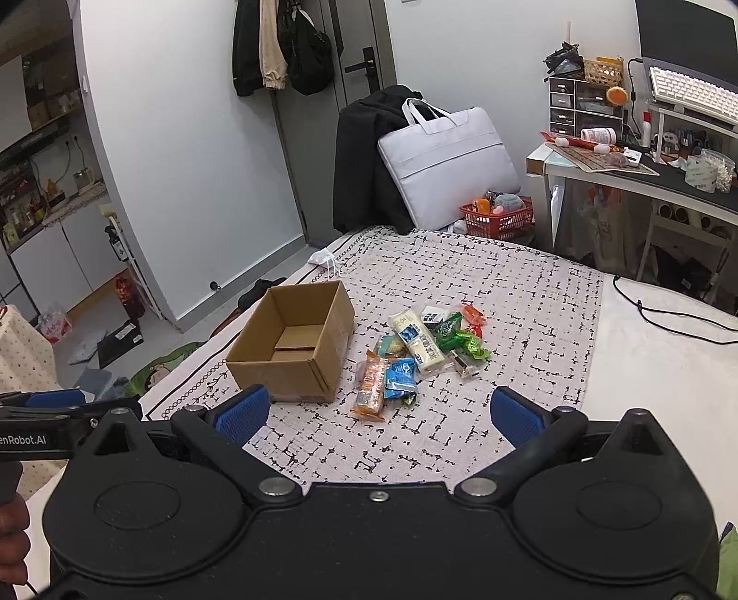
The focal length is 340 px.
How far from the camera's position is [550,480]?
0.176ft

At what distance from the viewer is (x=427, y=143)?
0.838 metres

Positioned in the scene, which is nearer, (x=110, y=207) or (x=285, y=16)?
(x=285, y=16)

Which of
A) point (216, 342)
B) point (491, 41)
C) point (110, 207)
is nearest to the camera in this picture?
point (216, 342)

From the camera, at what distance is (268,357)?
59.6 cm

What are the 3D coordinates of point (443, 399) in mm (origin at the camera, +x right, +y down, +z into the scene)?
(91, 134, 465)

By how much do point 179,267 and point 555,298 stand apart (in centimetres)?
152.3

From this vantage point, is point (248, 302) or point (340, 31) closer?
point (340, 31)

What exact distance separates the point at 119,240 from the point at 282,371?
60.24 inches

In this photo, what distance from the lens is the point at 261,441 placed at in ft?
1.513

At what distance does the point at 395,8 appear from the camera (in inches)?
36.08

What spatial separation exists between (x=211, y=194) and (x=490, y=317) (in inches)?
56.26

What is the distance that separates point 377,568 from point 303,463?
431 millimetres

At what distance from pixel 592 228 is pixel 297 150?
1.445 meters

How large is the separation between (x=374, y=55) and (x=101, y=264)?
7.600 feet

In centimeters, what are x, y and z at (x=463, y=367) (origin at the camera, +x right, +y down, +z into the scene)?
(12.2, 9.0, 47.8)

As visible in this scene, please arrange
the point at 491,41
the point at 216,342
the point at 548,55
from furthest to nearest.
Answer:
the point at 491,41, the point at 548,55, the point at 216,342

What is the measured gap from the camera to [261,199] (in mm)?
1687

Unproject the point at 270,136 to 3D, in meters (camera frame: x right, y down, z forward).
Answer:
(-0.573, -0.881, 1.602)

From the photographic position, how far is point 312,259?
0.840 metres

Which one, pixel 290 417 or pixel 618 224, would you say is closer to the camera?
pixel 290 417

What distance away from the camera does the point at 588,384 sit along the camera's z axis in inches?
17.19

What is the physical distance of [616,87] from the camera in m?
0.592
